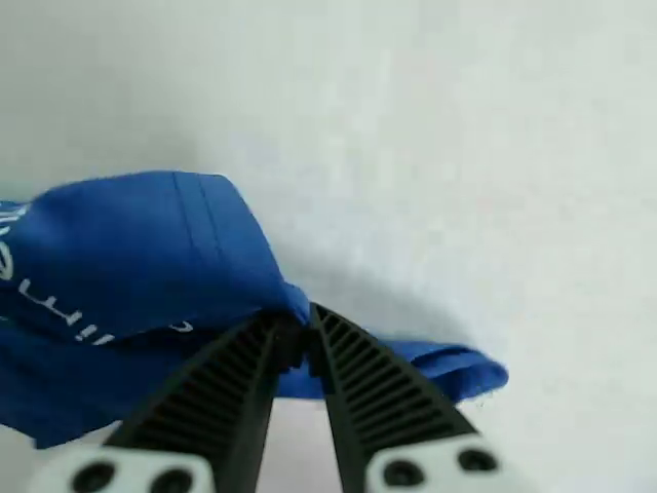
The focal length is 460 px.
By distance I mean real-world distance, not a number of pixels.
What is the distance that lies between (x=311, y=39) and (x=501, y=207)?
92 mm

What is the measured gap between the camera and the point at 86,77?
16.0cm

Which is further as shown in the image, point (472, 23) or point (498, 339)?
point (498, 339)

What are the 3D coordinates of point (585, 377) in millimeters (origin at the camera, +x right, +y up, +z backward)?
(115, -58, -208)

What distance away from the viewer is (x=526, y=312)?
0.195 m

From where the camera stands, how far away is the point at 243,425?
3.43 inches

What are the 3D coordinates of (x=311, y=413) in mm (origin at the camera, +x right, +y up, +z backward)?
(-8, -78, -218)

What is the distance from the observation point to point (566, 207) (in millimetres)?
176

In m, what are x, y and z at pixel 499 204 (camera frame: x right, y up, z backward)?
(0.065, 0.016, -0.177)

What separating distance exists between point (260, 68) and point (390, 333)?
118 millimetres

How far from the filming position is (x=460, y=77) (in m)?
0.158

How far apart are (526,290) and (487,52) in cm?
9.4

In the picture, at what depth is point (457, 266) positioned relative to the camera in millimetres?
187

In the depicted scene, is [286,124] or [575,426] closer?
[286,124]

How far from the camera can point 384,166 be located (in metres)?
0.172

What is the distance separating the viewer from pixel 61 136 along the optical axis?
169mm

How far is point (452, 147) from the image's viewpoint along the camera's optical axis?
0.552ft

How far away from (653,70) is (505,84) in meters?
0.050

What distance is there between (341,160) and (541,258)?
8.9 centimetres

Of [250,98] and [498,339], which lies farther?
[498,339]

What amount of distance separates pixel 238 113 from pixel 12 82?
7.9 cm
